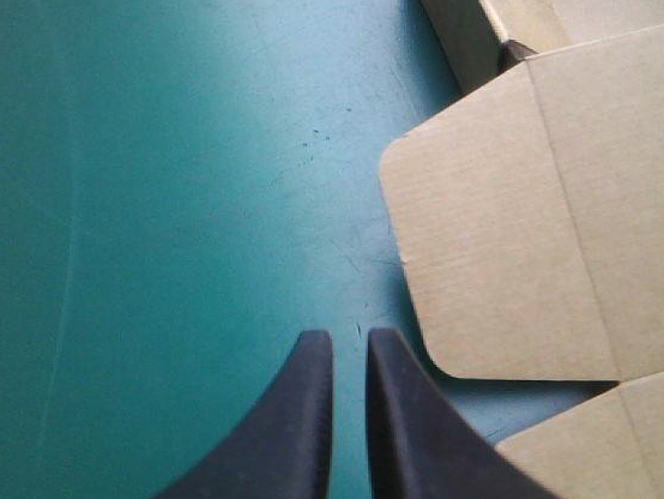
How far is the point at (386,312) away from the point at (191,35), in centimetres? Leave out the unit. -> 26.7
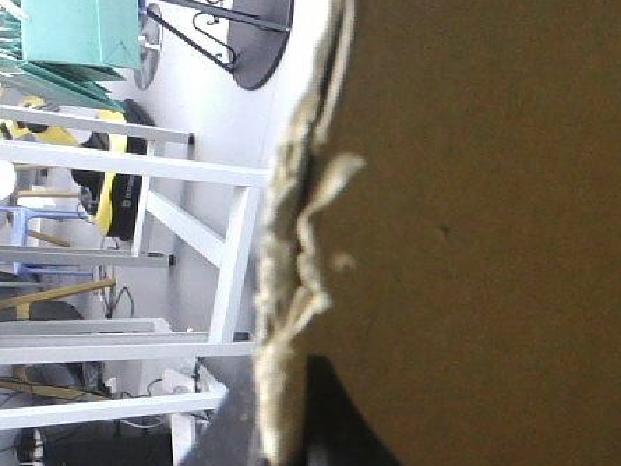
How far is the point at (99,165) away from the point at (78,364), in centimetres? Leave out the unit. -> 202.4
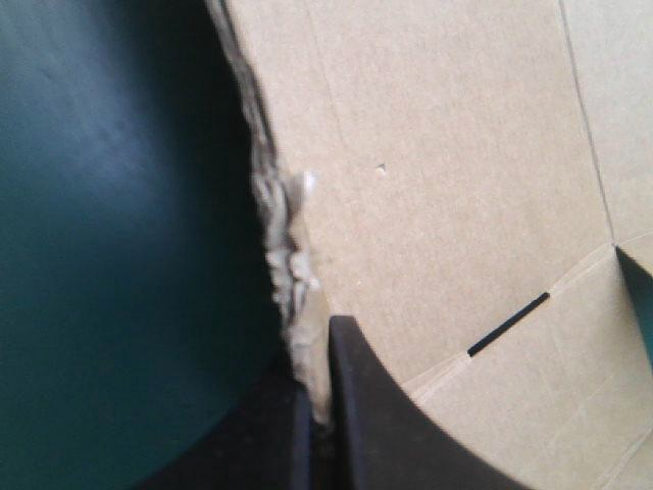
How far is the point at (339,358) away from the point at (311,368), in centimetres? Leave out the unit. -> 0.6
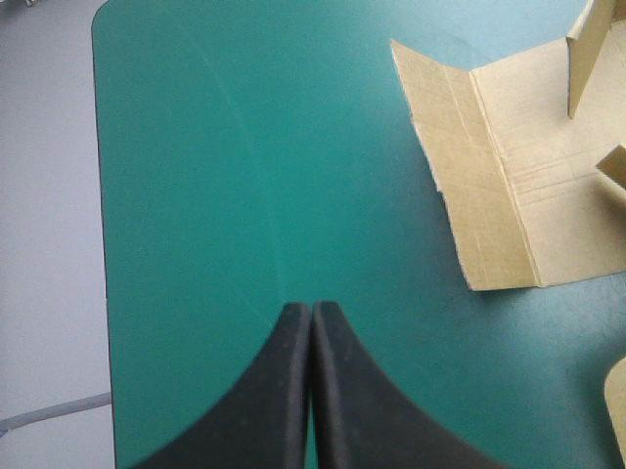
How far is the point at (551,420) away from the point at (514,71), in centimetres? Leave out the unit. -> 25.8
